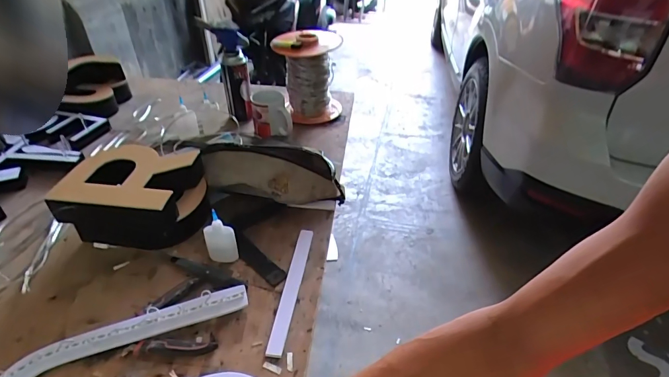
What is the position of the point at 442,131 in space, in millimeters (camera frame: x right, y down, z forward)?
(778, -407, 2678)

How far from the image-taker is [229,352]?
492 mm

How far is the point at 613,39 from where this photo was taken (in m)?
1.085

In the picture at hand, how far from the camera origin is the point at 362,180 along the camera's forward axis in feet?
7.076

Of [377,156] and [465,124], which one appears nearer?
[465,124]

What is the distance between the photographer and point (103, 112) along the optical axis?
1029 mm

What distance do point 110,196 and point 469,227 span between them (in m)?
1.560

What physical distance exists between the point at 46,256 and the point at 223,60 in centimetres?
57.8

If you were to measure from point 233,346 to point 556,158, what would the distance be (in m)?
1.226

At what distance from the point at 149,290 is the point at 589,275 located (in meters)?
0.556

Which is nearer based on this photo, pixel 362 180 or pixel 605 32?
pixel 605 32

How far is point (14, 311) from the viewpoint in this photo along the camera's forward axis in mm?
532

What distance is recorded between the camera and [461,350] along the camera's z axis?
0.328 m

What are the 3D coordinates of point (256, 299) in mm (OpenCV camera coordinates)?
(-118, 166, 559)

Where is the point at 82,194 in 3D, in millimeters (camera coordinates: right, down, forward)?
(-385, 9, 570)

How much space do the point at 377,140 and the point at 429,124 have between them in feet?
1.869

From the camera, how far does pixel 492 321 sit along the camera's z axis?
0.323 meters

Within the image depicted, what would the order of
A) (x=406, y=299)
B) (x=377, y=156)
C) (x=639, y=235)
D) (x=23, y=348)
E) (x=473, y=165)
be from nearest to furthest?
(x=639, y=235), (x=23, y=348), (x=406, y=299), (x=473, y=165), (x=377, y=156)

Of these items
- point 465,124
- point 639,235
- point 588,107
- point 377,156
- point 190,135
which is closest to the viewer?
point 639,235

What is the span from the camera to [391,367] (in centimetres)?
34.4

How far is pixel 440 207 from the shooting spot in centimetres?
197.4

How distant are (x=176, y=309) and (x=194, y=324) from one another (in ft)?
0.104

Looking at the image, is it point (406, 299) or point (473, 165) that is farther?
point (473, 165)
